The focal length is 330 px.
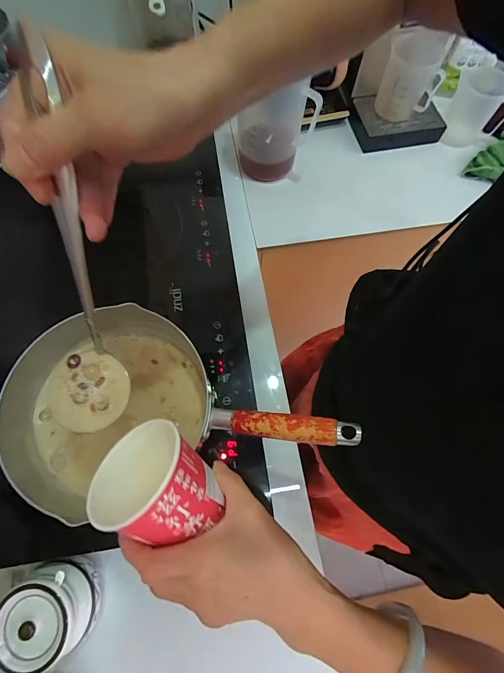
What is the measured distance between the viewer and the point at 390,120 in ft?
2.315

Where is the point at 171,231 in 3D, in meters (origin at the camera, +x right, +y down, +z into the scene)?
(-0.135, -0.176, 0.548)

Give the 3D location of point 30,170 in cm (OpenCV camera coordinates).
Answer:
(-12.4, -9.3, 18.3)

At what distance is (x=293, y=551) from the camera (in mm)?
249

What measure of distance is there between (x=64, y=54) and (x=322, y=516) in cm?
65.3

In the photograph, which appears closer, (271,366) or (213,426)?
(213,426)

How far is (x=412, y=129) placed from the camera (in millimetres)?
710

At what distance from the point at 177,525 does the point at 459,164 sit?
89.5 cm

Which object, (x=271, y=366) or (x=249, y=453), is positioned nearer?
(x=249, y=453)

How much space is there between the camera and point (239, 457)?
420 mm

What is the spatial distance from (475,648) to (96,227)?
417 mm

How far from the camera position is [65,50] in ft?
0.539

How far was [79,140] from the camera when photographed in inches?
6.97

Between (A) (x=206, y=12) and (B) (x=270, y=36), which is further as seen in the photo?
(A) (x=206, y=12)

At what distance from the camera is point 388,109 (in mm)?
684

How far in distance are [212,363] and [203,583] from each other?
260 millimetres

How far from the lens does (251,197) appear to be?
67.9cm

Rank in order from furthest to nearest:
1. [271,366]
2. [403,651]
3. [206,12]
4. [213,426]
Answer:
[206,12]
[271,366]
[213,426]
[403,651]

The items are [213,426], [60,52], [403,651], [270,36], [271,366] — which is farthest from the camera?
[271,366]

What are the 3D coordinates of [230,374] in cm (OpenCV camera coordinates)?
(-3.0, 5.3, 45.0)

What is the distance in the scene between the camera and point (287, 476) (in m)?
0.507

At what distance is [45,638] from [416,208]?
956 millimetres

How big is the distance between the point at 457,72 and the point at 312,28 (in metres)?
0.746
